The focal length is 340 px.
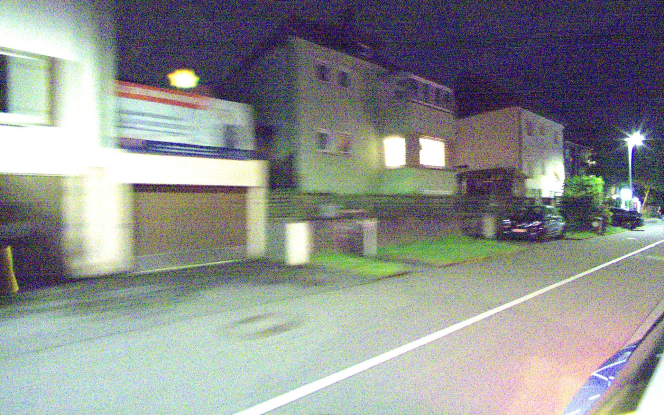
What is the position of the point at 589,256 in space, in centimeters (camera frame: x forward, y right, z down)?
(998, 762, 147)

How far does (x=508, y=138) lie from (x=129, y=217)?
2199 centimetres

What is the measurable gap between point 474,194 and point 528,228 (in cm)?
603

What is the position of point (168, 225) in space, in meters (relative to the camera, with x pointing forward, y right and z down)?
(8.76, -4.05, 0.54)

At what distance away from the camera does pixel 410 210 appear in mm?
11780

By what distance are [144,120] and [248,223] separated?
375 centimetres

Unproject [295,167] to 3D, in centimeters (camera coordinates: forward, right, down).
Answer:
(1324, -125, -134)

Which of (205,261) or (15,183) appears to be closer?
(15,183)

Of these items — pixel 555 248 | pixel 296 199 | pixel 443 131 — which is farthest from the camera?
pixel 443 131

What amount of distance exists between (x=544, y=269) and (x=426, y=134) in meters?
9.10

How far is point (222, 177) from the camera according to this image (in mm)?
9480

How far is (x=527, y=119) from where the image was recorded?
2254cm

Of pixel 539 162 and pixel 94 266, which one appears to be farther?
pixel 539 162

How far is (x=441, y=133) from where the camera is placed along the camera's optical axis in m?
16.4

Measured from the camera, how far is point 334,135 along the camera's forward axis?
1442 cm

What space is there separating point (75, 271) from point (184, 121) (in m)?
4.17

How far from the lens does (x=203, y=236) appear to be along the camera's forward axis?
9.31 m

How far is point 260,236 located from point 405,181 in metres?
7.66

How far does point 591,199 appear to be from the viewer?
2012cm

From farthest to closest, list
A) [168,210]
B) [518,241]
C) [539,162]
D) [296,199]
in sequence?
[539,162], [518,241], [296,199], [168,210]

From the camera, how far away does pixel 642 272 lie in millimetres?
7544

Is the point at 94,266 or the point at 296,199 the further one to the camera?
the point at 296,199

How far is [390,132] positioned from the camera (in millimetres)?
15788
